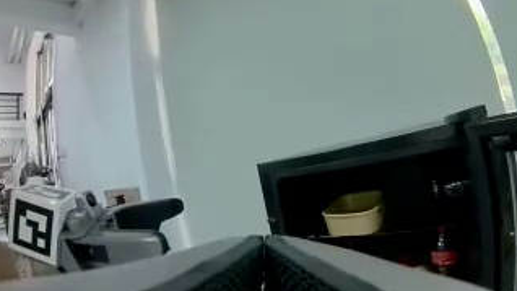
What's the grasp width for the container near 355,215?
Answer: 11.5 centimetres
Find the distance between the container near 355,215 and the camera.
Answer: 43.0 centimetres
